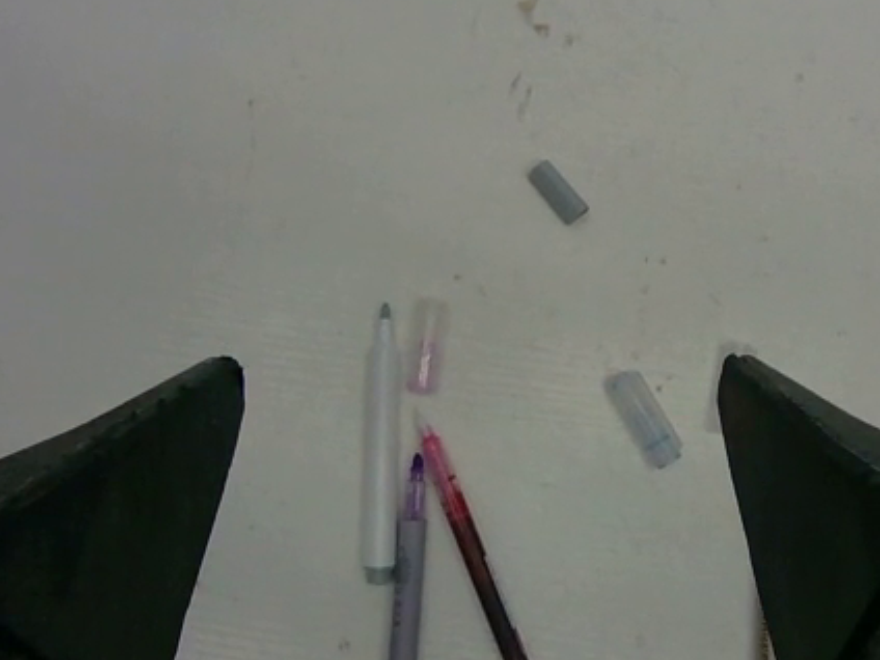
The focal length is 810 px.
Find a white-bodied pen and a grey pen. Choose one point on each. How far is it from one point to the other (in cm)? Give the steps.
White-bodied pen: pixel (382, 403), depth ≈ 33.1 cm
Grey pen: pixel (405, 627), depth ≈ 30.8 cm
Difference in the image plane ≈ 8.2 cm
Depth difference = 33.1 − 30.8 = 2.3 cm
Total distance = √(difference in the image plane² + depth difference²) = √(8.2² + 2.3²) = 8.5 cm
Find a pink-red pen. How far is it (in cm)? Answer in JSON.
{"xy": [436, 461], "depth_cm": 32.9}
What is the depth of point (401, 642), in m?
0.306
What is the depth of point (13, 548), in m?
0.079
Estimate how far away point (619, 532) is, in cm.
33.6
